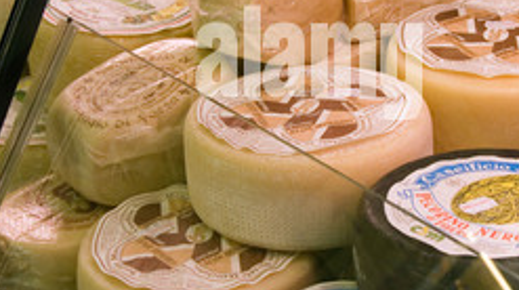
**Measure the width of the small cheese round at x=299, y=152 from the image. Tell me briefly.**
Best guess: 18.5 cm.

**For the log: distance between the cheese label at x=492, y=206 and the small cheese round at x=299, y=152? Tell me briefly.**
Roughly 13.9 cm in a straight line.

